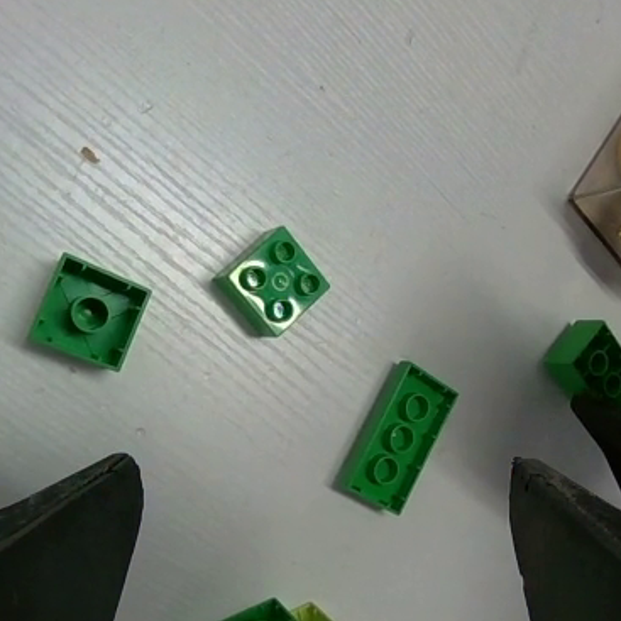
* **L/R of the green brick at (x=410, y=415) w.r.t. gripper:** right
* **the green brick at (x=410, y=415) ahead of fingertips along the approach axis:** 10.8 centimetres
